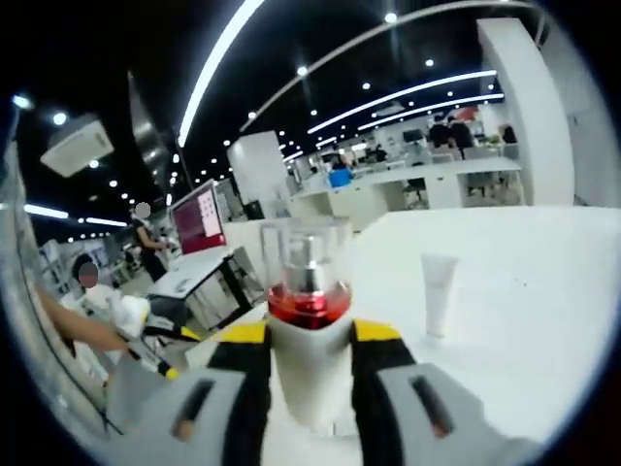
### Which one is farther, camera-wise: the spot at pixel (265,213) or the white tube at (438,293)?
The spot at pixel (265,213) is further.

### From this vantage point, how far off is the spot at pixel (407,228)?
Close to 0.81 m.

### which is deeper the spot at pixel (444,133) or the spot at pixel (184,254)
Farther: the spot at pixel (444,133)

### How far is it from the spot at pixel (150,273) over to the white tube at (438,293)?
Somewhere around 2.61 m.

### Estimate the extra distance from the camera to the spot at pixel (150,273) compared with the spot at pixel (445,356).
The spot at pixel (150,273) is 1.56 m farther back.

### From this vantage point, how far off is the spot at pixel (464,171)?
Roughly 1.62 m from the viewpoint.

